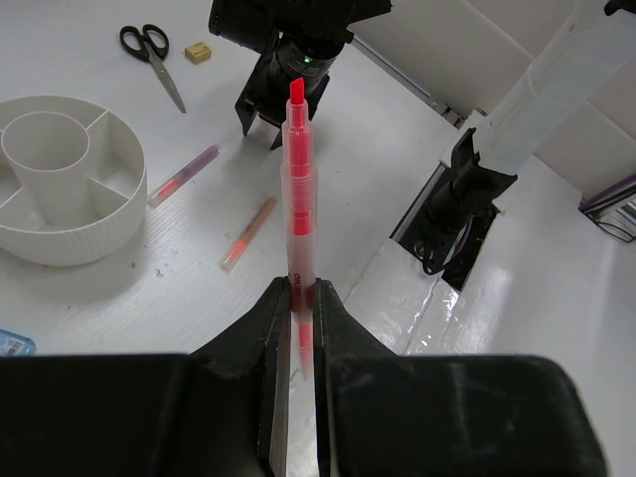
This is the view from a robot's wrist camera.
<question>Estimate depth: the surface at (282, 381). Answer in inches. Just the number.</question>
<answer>3.7</answer>
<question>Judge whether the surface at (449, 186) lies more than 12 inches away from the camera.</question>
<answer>yes</answer>
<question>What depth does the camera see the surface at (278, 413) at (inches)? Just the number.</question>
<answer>3.2</answer>
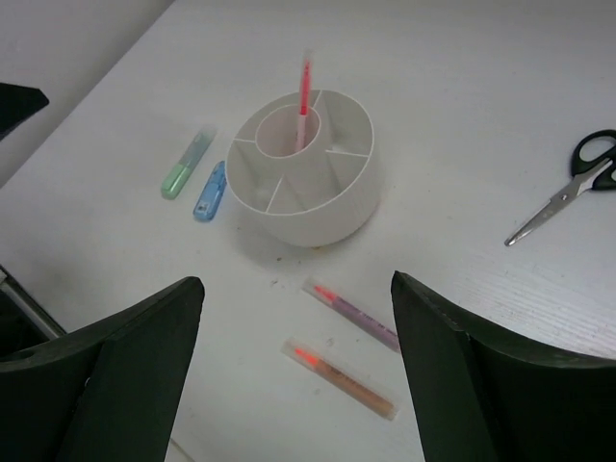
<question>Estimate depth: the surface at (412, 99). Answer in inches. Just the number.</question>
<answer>18.2</answer>
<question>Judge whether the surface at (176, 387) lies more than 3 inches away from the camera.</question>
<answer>yes</answer>
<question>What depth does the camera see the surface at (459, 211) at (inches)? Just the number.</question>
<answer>15.1</answer>
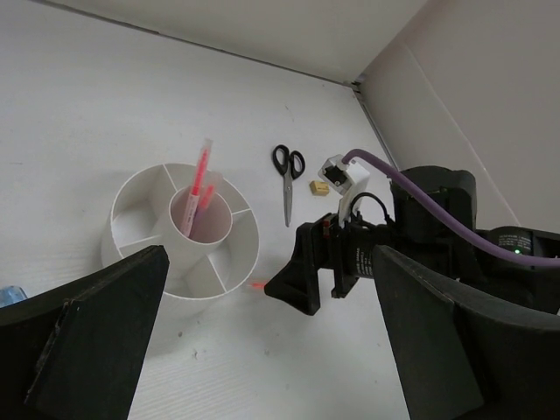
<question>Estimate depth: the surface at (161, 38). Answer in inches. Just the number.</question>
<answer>22.8</answer>
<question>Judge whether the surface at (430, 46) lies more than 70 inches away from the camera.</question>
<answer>no</answer>
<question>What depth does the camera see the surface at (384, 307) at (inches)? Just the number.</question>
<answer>5.3</answer>
